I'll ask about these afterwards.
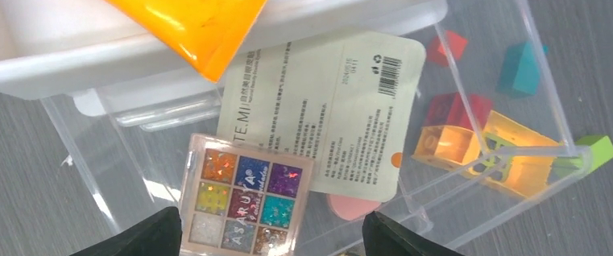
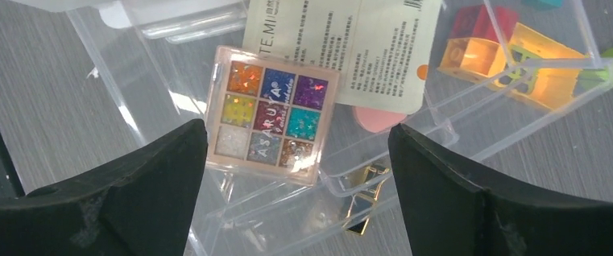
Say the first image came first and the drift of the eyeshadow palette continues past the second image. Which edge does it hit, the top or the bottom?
The top
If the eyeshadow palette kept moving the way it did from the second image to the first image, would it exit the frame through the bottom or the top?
The bottom
